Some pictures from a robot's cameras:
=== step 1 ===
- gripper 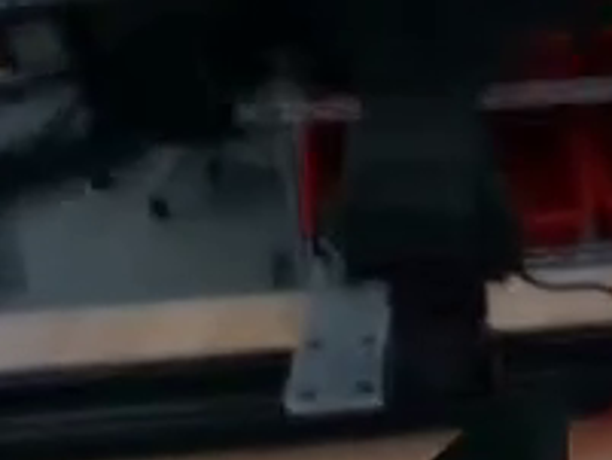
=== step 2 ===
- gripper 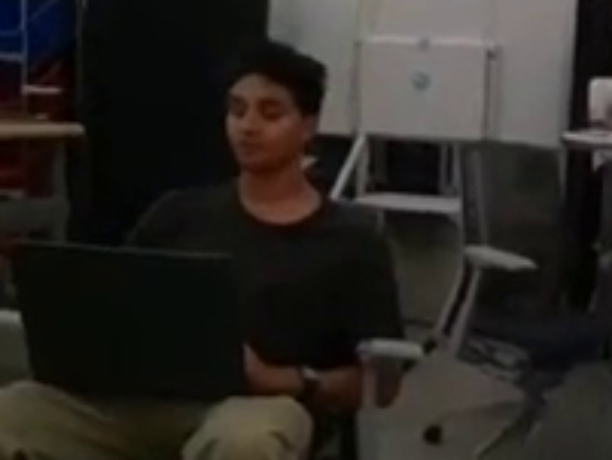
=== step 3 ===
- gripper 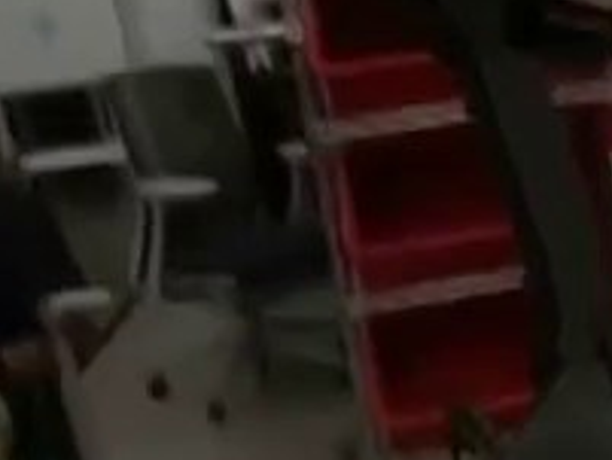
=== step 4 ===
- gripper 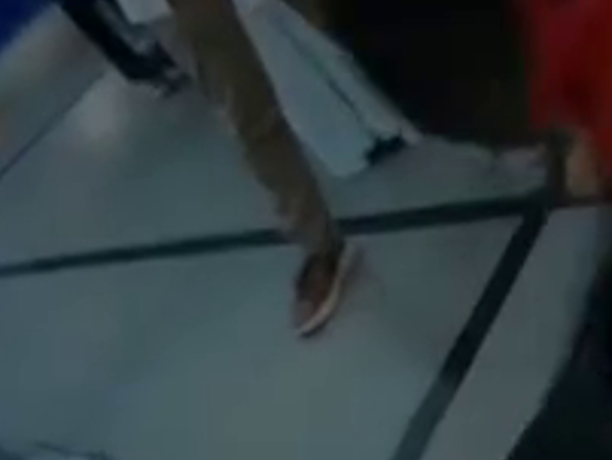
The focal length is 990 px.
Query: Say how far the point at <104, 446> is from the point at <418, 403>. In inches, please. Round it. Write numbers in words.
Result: Thirty-eight inches.
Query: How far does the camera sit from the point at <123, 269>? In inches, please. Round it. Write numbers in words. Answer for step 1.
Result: One hundred six inches.
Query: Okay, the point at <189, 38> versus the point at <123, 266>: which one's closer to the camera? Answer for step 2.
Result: The point at <123, 266>.
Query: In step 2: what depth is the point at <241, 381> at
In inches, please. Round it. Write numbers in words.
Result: Sixty-three inches.
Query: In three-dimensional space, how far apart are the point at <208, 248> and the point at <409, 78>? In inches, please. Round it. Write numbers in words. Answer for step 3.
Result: Fifty-eight inches.
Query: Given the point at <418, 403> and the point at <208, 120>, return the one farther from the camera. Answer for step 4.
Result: The point at <208, 120>.
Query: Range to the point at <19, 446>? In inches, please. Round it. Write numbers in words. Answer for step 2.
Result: Sixty-three inches.
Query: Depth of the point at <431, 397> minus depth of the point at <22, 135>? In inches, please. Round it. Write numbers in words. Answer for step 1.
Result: Fifteen inches.
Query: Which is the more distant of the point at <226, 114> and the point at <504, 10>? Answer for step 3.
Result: The point at <226, 114>.
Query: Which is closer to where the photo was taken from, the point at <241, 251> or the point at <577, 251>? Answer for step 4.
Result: The point at <577, 251>.
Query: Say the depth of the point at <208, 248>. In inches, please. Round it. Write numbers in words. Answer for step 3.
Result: One hundred twenty-three inches.
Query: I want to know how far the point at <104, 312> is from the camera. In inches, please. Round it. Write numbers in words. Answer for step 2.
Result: Sixty-five inches.
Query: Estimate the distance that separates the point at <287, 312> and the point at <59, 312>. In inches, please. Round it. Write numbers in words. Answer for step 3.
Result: Sixty-five inches.
